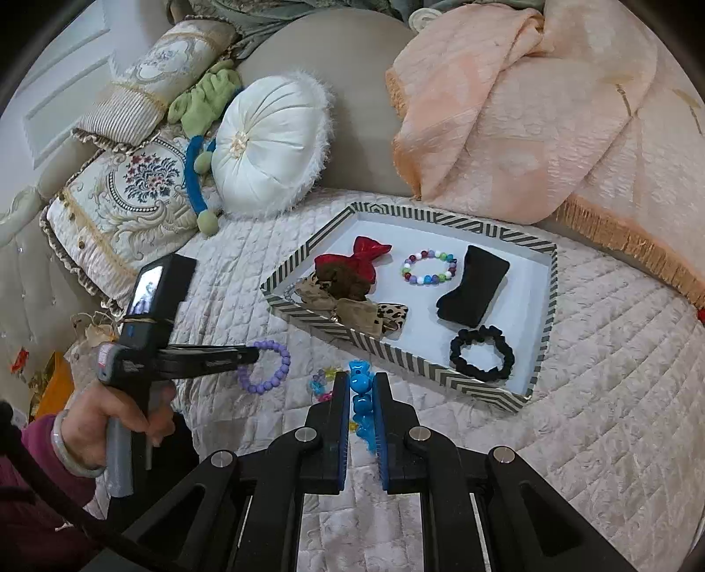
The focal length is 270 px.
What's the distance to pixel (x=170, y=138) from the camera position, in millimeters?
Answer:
The depth of pixel (x=170, y=138) is 563 mm.
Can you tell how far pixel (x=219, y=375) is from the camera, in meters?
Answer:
The camera sees pixel (x=219, y=375) at a depth of 0.297 m.
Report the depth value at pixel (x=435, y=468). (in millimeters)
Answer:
The z-distance from the camera to pixel (x=435, y=468) is 62 mm.
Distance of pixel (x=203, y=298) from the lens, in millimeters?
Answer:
Measured from the camera, pixel (x=203, y=298) is 415 mm away.
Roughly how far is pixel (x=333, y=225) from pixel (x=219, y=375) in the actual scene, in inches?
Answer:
Measured point to point, pixel (x=333, y=225) and pixel (x=219, y=375) are 10.9 in apart.
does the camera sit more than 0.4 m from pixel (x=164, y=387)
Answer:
No
